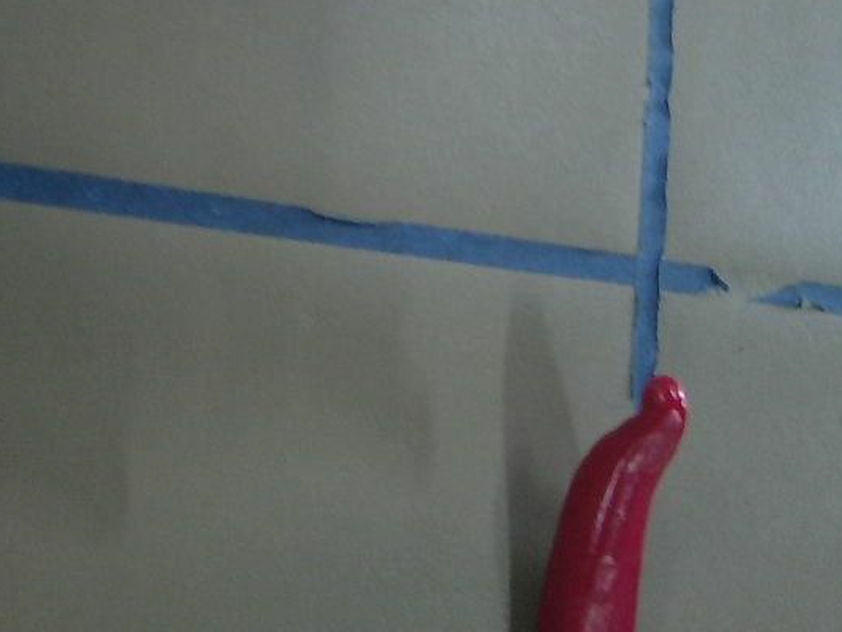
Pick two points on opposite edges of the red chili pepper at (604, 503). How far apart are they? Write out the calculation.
Real size ~ 2.1 cm
Endpoints: (569, 495), (646, 514)
Apparent size = sqrt((646 - 569)**2 + (514 - 495)**2) = 79 px
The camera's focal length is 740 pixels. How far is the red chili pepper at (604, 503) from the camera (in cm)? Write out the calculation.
Depth = focal length * real size / apparent size = 740 * 2.1 / 79 = 19.7 cm
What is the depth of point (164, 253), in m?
0.199
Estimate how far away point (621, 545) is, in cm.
19.8
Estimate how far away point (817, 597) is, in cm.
24.0
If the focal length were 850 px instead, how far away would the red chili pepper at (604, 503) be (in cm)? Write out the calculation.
Depth = focal length * real size / apparent size = 850 * 2.1 / 79 = 22.6 cm
